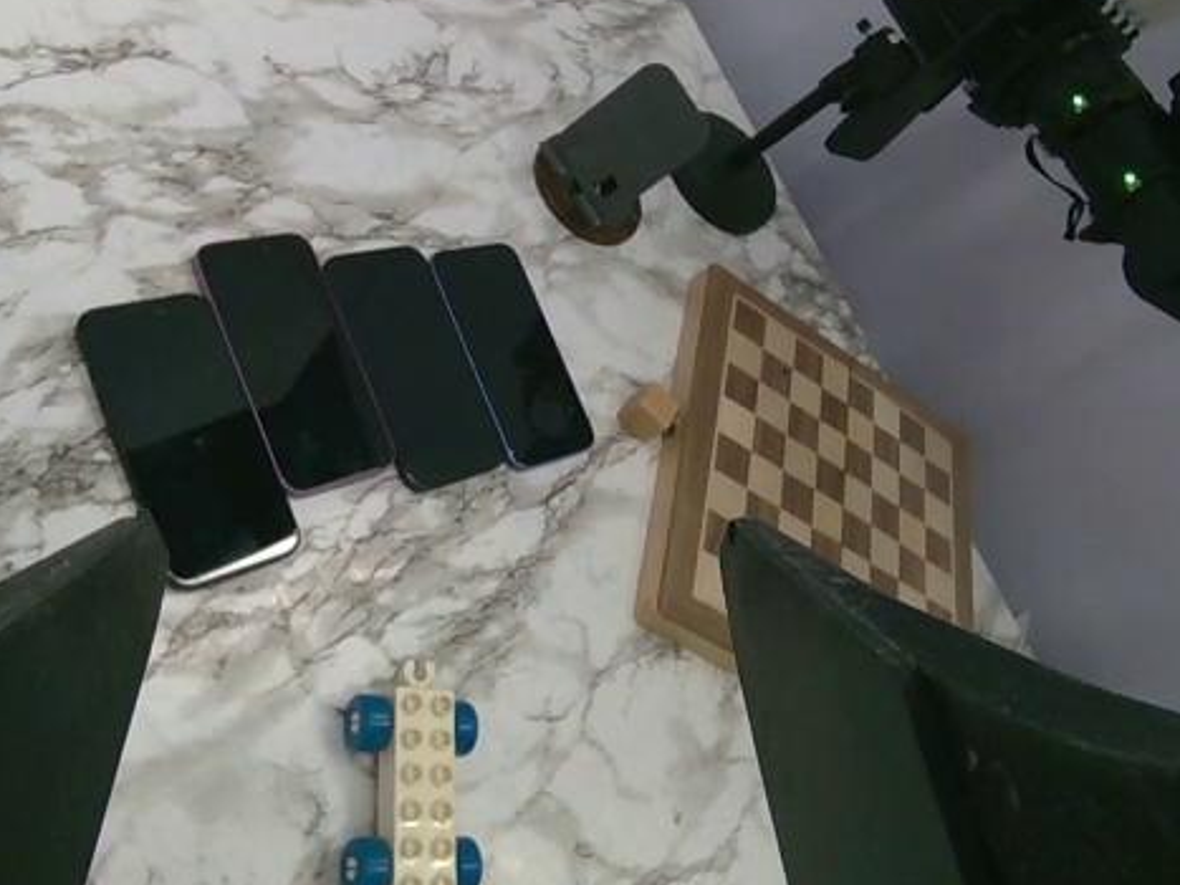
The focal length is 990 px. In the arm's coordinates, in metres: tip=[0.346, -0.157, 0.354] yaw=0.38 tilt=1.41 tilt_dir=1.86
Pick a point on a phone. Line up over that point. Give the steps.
Phone: at (168, 393)
Going straight down, the gripper lands at: (49, 810)
Error right in the picture ≈ 0.014 m
Error up in the picture ≈ 0.192 m
Picture right, in the arm's axes = (cos(yaw), sin(yaw)) = (cos(0.38), sin(0.38)) = (0.929, 0.371)
Picture up, in the arm's axes = (-sin(yaw), cos(yaw)) = (-0.371, 0.929)
Move = error right * picture right + error up * picture up = 0.014 * (0.929, 0.371) + 0.192 * (-0.371, 0.929) = (-0.058, 0.184) m
Target = tip + move = (0.346, -0.157) + (-0.058, 0.184) = (0.288, 0.027) m
Length of the move = sqrt((-0.058)^2 + 0.184^2) = 0.193 m
Lined up before the move (within 0.02 m)? 0.193 >= 0.02, so no
